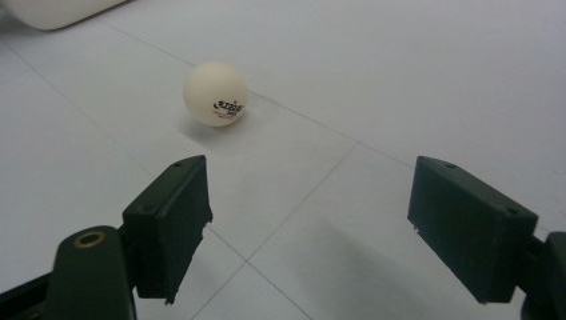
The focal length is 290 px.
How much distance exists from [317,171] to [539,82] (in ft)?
0.546

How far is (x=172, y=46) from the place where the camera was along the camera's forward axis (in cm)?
28.2

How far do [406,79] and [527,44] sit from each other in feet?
0.349

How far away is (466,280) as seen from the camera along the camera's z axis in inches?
2.93

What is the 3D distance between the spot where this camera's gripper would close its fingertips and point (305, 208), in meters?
0.038

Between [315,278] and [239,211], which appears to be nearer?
[315,278]

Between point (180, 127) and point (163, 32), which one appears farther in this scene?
point (163, 32)

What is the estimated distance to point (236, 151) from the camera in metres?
0.178

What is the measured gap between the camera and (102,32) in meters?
0.323

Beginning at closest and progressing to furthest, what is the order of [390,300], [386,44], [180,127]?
[390,300]
[180,127]
[386,44]

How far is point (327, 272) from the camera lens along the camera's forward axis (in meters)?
0.123

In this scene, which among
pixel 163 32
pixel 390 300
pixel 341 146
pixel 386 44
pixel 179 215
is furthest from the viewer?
pixel 163 32

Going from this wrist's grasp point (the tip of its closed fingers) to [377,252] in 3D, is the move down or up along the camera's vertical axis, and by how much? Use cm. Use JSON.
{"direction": "down", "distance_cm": 3.4}

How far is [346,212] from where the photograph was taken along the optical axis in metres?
0.141

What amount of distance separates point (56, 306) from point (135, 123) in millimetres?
181

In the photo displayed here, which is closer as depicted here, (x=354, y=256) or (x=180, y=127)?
(x=354, y=256)

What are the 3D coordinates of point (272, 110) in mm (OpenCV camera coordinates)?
(-7, -34, 200)

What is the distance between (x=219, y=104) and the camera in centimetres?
17.0

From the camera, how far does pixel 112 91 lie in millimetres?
238

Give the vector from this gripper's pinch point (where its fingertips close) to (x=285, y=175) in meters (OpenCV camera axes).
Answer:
(-0.007, 0.002, 0.049)

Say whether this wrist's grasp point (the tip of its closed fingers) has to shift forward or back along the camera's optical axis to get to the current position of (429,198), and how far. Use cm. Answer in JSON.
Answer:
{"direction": "back", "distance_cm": 2.3}

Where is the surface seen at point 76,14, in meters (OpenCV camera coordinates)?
(-0.237, -0.168, 0.331)

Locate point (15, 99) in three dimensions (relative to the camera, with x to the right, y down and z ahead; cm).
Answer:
(-22.8, -5.1, 24.6)

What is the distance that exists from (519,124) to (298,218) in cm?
14.2

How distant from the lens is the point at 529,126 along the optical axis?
0.167 m

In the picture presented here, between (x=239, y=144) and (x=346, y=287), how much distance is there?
10.3cm

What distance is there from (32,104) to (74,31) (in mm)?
144
